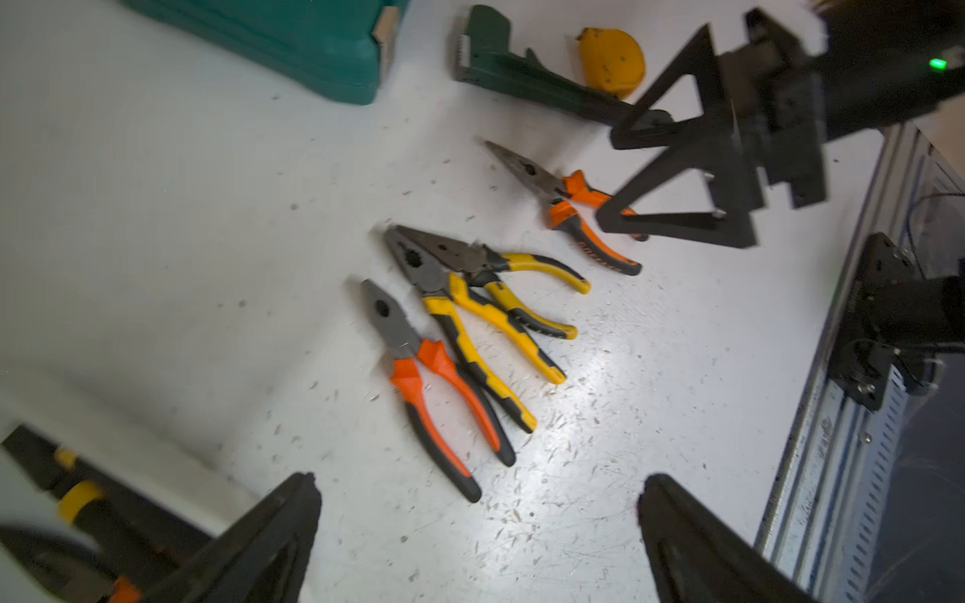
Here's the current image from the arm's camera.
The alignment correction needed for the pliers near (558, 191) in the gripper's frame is 2.6in right and 1.4in up.
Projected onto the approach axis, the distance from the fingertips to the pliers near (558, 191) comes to 8.9in.
